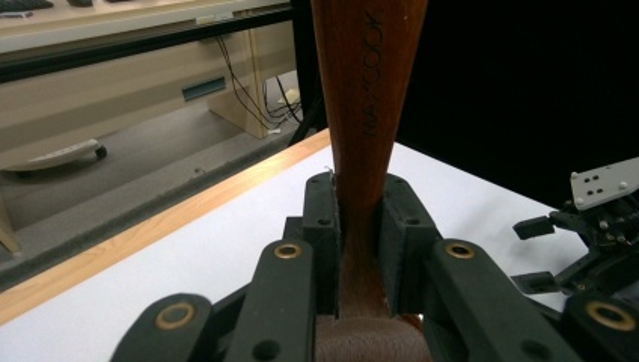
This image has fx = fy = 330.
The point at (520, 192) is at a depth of 1.3 meters.
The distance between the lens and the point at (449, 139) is 1.4 meters.
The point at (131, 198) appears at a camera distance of 1.4 meters.
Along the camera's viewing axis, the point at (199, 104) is 2.1 meters out.
